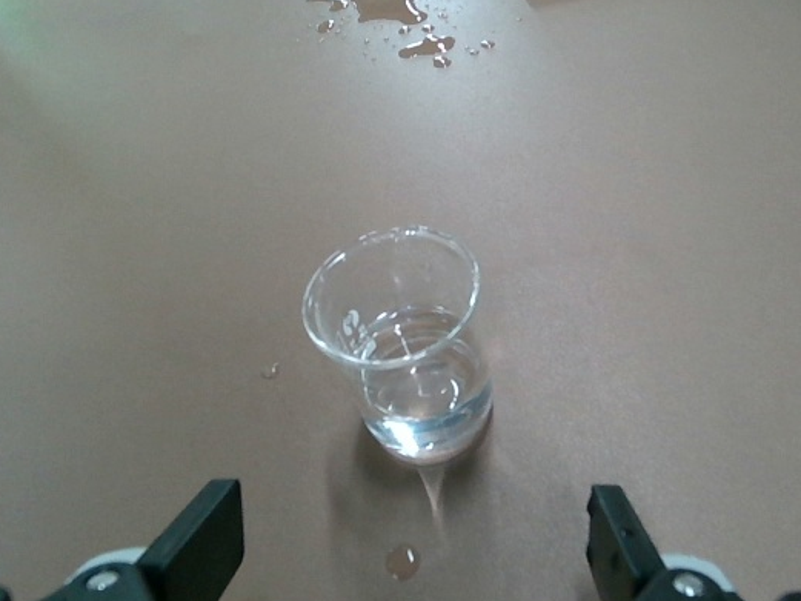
If a printer prints this photo starting from its bottom edge, which of the small spill at [403, 557] or the cup at [389, 306] gets printed first? the small spill
If y coordinates were measured upward from the bottom edge of the photo, which of the cup at [389, 306] or the small spill at [403, 557] would have the larger y? the cup
